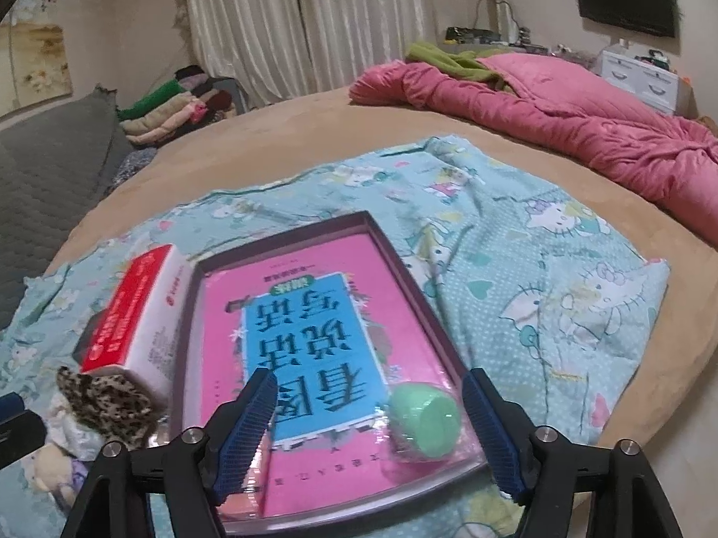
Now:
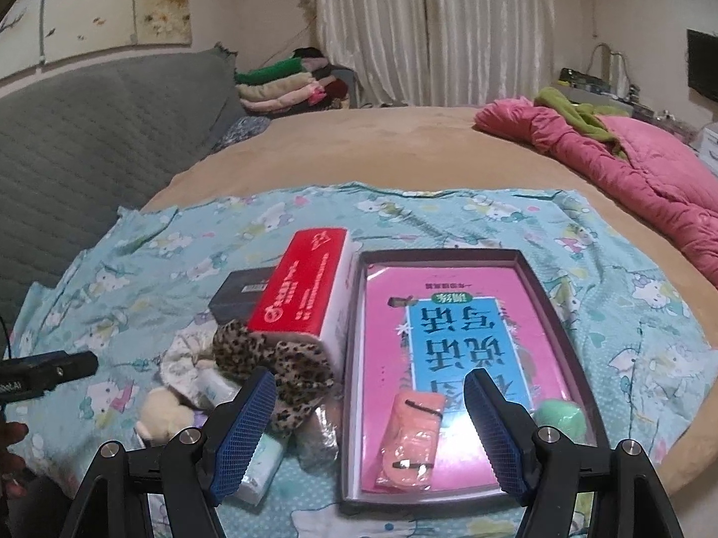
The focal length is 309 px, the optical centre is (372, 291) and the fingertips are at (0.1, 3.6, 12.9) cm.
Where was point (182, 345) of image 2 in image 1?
[57, 400]
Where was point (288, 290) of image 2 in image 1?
[111, 324]
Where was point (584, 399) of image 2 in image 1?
[457, 371]
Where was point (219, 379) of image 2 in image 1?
[73, 426]
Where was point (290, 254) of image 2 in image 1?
[121, 286]
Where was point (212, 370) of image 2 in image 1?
[69, 418]
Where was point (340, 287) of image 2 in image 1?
[158, 306]
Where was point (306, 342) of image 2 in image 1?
[113, 374]
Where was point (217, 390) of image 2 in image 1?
[72, 436]
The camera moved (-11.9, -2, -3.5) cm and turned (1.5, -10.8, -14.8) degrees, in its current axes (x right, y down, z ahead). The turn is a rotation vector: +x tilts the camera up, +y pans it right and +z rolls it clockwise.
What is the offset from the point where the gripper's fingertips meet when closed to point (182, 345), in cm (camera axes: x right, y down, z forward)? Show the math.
In image 1: (57, 400)
Lens distortion: too large to triangulate
Depth by eye ≈ 27.5 cm
Right of the camera ≈ -19.9 cm
Down from the camera ≈ 5.7 cm
Offset = (right, down, depth) - fingertips = (-19.9, 5.7, 27.5) - (0.1, 3.6, 12.9) = (-20.0, 2.1, 14.6) cm
Would closing now pinch that exact spot? no
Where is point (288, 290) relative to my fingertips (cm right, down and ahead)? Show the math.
In image 1: (111, 324)
Lens distortion: too large to triangulate
Depth by eye ≈ 28.0 cm
Right of the camera ≈ -7.8 cm
Down from the camera ≈ -0.1 cm
Offset = (right, down, depth) - fingertips = (-7.8, -0.1, 28.0) - (0.1, 3.6, 12.9) = (-7.9, -3.7, 15.1) cm
Would closing now pinch that exact spot? no
